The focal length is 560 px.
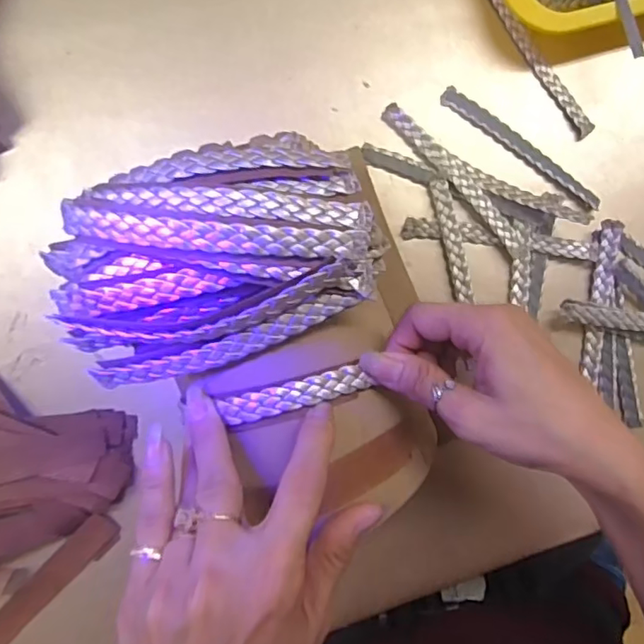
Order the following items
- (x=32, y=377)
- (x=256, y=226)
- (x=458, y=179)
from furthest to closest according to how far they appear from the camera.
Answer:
(x=32, y=377) > (x=458, y=179) > (x=256, y=226)

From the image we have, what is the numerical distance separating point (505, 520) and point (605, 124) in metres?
0.29

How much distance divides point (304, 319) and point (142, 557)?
0.11m

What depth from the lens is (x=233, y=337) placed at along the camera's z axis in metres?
0.27

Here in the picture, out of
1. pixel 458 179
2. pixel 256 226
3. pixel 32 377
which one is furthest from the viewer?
pixel 32 377

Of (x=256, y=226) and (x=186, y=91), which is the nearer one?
(x=256, y=226)

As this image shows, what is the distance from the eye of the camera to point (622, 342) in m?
0.36

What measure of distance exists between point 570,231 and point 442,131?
117 millimetres

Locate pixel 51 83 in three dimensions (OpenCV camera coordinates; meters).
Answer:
(-0.167, -0.158, 0.392)

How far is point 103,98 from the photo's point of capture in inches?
15.41

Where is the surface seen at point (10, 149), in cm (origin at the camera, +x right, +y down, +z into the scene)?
(-18.9, -11.4, 39.8)

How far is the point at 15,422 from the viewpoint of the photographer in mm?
396

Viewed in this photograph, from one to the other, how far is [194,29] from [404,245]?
0.20 meters

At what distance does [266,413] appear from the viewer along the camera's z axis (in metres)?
0.28

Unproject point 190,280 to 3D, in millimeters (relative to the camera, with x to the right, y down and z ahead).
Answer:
(-52, -20, 258)

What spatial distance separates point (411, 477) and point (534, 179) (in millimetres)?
221

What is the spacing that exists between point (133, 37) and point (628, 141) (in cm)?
35.2

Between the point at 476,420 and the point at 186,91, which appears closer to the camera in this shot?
the point at 476,420

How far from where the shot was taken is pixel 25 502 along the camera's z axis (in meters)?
0.39

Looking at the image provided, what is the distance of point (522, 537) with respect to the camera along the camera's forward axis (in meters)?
0.37

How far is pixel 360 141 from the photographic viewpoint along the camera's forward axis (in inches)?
14.86

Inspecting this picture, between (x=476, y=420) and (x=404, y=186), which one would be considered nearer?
(x=476, y=420)

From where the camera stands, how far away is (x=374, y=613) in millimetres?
397
